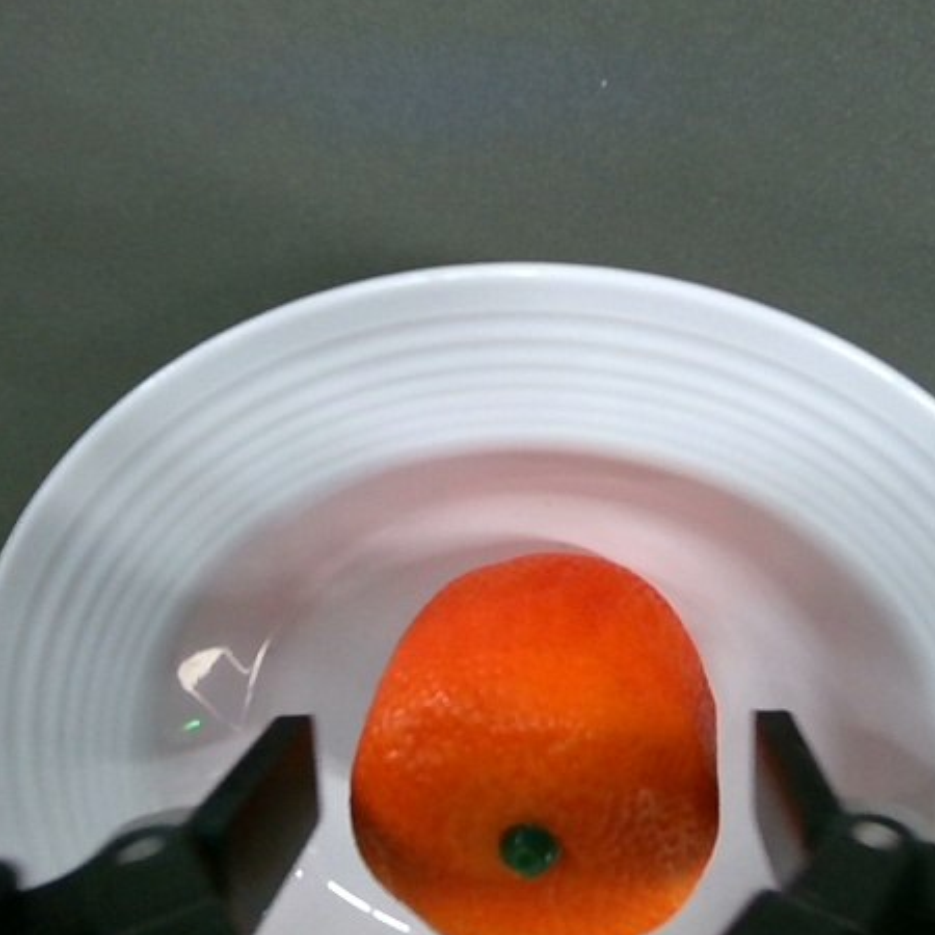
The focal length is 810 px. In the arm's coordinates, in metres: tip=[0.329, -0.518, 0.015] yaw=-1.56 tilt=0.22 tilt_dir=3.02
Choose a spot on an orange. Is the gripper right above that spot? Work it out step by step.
Orange: pixel (532, 773)
Where the gripper would land: (537, 770)
Offset right in the picture: about 0.003 m
Offset up in the picture: about 0.028 m
Picture right, in the arm's axes = (cos(yaw), sin(yaw)) = (cos(-1.56), sin(-1.56)) = (0.011, -1.000)
Picture up, in the arm's axes = (-sin(yaw), cos(yaw)) = (1.000, 0.011)
Move = offset right * picture right + offset up * picture up = 0.003 * (0.011, -1.000) + 0.028 * (1.000, 0.011) = (0.028, -0.003) m
New position = tip + move = (0.329, -0.518) + (0.028, -0.003) = (0.357, -0.521) m
Length of the move = sqrt(0.028^2 + (-0.003)^2) = 0.028 m
Lined up (within 0.02 m)? 0.028 >= 0.02, so no
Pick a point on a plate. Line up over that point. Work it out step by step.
Plate: pixel (219, 566)
Where the gripper would land: (537, 770)
Offset right in the picture: about -0.057 m
Offset up in the picture: about 0.048 m
Picture right, in the arm's axes = (cos(yaw), sin(yaw)) = (cos(-1.56), sin(-1.56)) = (0.011, -1.000)
Picture up, in the arm's axes = (-sin(yaw), cos(yaw)) = (1.000, 0.011)
Move = offset right * picture right + offset up * picture up = -0.057 * (0.011, -1.000) + 0.048 * (1.000, 0.011) = (0.047, 0.058) m
New position = tip + move = (0.329, -0.518) + (0.047, 0.058) = (0.376, -0.460) m
Length of the move = sqrt(0.047^2 + 0.058^2) = 0.075 m
Already lined up (within 0.02 m)? 0.075 >= 0.02, so no
